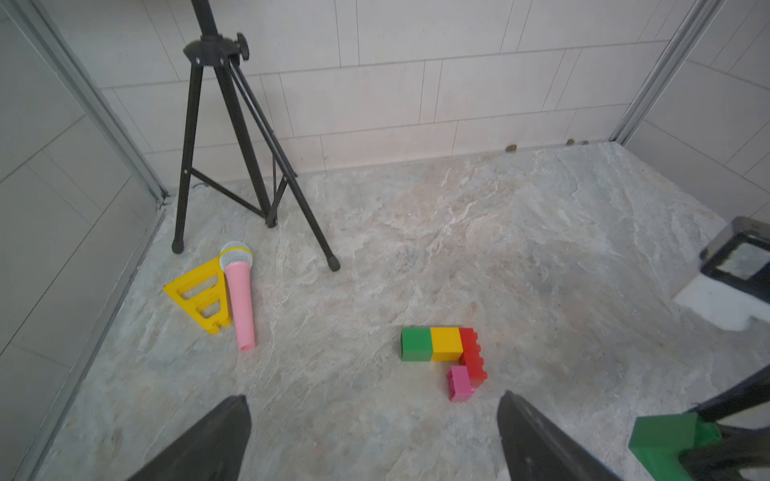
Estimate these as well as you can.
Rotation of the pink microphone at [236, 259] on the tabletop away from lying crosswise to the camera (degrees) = 73
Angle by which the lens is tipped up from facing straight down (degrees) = 43
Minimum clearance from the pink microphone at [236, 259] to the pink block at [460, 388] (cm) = 26
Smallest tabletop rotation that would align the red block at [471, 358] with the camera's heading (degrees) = 2
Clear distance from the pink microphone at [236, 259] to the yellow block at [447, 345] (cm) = 24
